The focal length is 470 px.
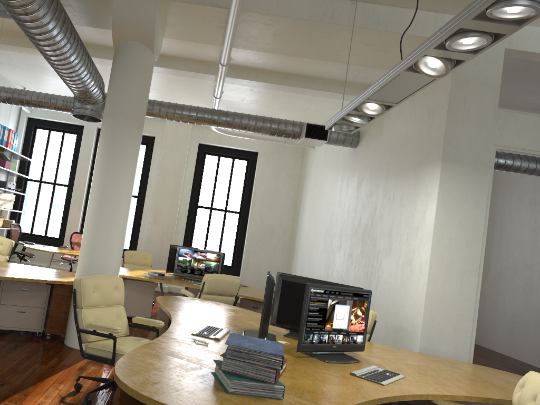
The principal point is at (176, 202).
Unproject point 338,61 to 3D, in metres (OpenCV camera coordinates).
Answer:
(2.19, -1.90, 6.31)

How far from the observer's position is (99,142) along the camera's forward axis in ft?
18.7

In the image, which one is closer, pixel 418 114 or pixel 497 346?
pixel 418 114

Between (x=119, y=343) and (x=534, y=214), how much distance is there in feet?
33.9

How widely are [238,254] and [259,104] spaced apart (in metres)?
4.19

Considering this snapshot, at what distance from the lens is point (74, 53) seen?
18.6 feet

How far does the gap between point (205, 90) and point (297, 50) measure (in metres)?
3.44

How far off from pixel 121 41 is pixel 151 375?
171 inches

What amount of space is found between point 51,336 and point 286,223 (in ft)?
25.3

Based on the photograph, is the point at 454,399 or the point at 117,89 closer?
the point at 454,399

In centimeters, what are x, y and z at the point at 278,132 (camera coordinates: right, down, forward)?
(177, -122, 811)

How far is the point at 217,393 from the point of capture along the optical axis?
7.76 feet

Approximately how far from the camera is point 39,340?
554 centimetres

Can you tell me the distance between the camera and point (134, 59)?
5.65 metres

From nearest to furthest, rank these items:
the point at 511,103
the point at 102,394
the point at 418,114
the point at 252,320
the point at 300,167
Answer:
the point at 102,394 < the point at 252,320 < the point at 418,114 < the point at 511,103 < the point at 300,167

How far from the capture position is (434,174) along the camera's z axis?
5286mm

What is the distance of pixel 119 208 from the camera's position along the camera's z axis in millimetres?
5579

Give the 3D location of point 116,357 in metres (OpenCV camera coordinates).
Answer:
(-0.48, 1.23, 3.72)

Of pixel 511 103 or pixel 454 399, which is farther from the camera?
pixel 511 103

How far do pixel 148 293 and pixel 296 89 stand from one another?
14.1ft

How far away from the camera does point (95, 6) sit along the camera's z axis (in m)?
5.84

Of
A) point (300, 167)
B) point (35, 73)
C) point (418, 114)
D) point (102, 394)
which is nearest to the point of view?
point (102, 394)

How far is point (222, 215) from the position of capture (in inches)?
788
